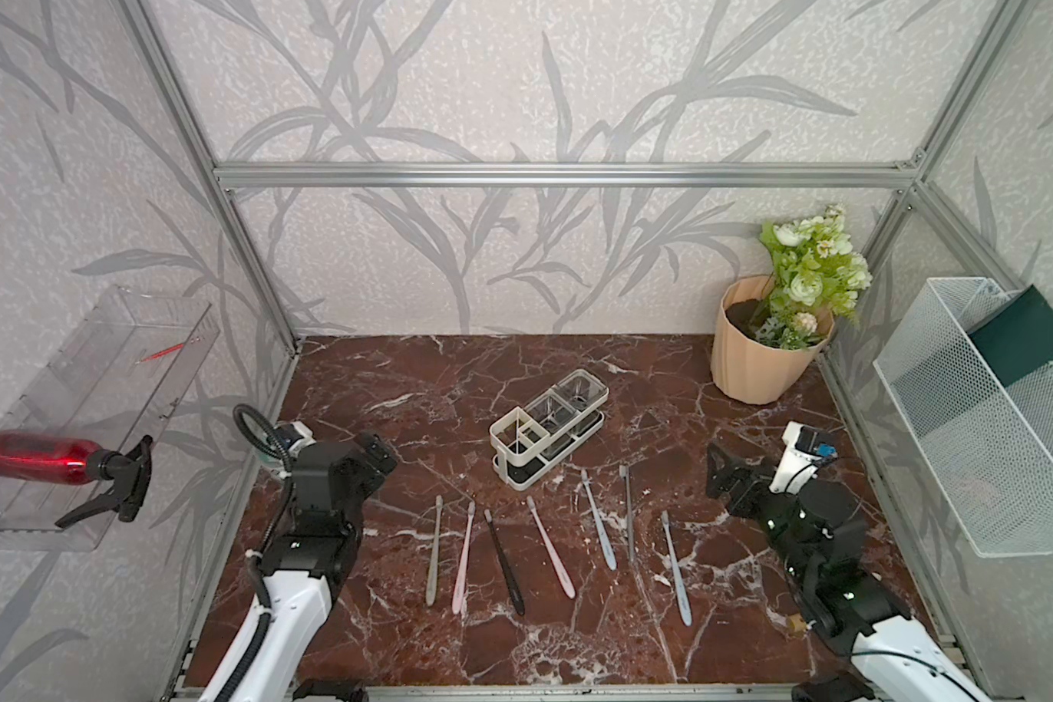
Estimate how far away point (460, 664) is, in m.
0.816
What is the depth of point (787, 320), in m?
1.009
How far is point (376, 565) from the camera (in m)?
0.912
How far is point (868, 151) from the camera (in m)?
0.953
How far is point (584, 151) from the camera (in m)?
0.955
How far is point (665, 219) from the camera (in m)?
1.061
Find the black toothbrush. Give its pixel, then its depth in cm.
(519, 598), 87.3 cm
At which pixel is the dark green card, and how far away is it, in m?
(1022, 337), 0.735 m
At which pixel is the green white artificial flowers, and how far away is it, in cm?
(817, 275), 92.8 cm
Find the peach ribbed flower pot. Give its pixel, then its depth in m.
(744, 366), 1.024 m
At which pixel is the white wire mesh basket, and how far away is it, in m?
(1001, 409), 0.667 m
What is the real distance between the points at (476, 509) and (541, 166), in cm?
59.8
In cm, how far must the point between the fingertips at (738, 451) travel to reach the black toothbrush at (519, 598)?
39.9
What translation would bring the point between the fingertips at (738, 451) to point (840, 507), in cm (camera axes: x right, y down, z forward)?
3.0, 3.5, -21.1
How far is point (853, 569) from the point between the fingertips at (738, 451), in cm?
22.2
